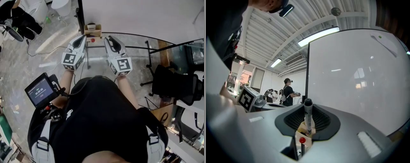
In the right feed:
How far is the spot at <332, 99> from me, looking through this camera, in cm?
Somewhere near 24.4 cm.
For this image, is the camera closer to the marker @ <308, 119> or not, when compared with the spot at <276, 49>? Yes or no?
Yes
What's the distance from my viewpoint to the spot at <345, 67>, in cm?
Maybe 24.1 cm.
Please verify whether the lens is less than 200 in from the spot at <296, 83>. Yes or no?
Yes
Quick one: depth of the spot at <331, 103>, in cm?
It's about 24.0 cm away.
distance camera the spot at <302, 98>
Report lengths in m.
It's 0.331 m away.
